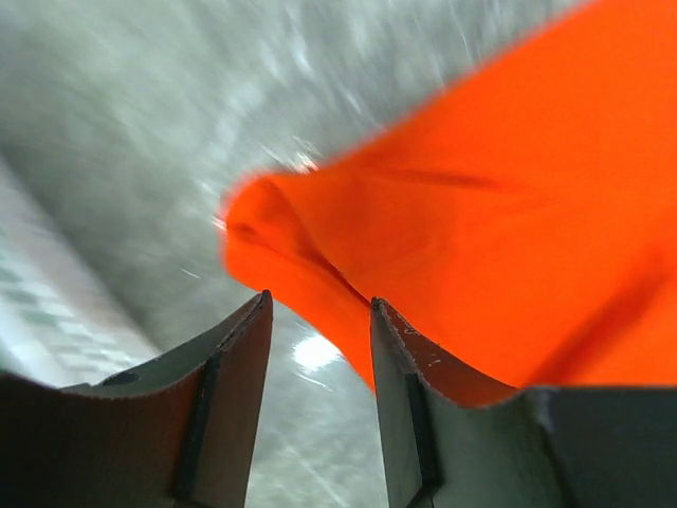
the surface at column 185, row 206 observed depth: 22.7 centimeters
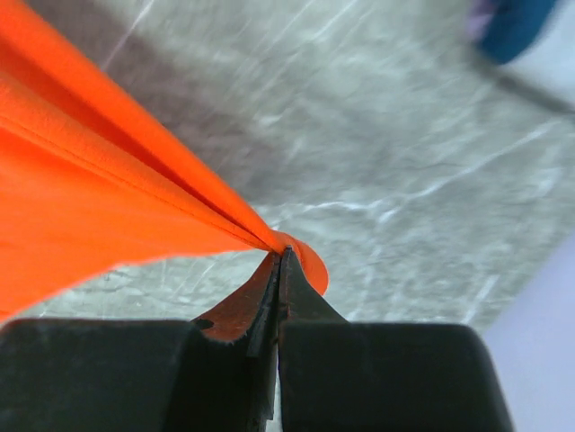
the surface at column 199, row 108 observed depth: 22.7 centimeters
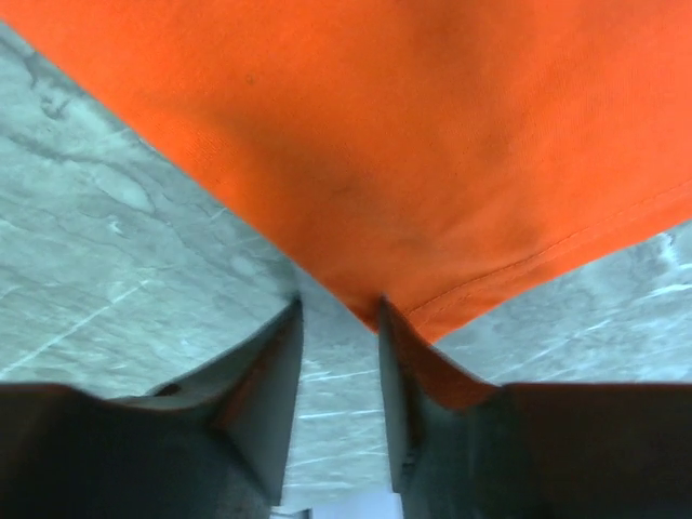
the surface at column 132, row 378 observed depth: 16.7 centimeters
